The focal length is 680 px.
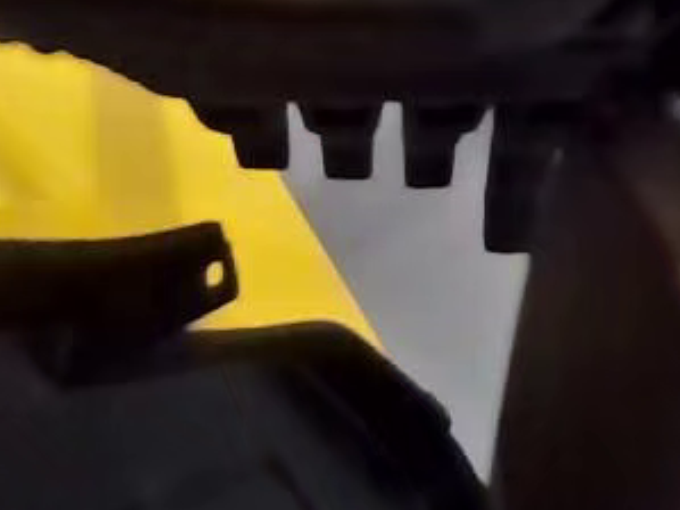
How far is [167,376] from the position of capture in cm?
14.0

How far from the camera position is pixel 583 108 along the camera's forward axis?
5.5 centimetres

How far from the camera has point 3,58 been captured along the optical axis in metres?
0.222

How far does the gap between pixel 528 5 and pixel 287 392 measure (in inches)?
4.90

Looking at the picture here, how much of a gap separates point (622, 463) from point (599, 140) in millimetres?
25

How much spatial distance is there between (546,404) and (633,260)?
0.062 ft

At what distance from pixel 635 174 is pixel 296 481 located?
0.417ft

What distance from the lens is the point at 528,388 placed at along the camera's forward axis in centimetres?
6.5

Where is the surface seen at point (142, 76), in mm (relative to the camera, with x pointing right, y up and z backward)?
(-21, 19, -72)

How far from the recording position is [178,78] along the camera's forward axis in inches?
2.85

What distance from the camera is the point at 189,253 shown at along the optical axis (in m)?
0.168

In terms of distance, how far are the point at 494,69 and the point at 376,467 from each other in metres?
0.135

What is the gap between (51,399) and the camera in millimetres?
121

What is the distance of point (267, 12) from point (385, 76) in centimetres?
1.6

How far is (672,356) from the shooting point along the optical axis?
4.5 cm

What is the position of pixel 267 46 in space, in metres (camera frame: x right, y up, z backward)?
(-0.007, 0.020, -0.063)

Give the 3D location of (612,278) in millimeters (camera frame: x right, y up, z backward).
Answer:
(21, -2, -50)

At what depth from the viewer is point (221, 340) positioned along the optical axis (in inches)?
6.04
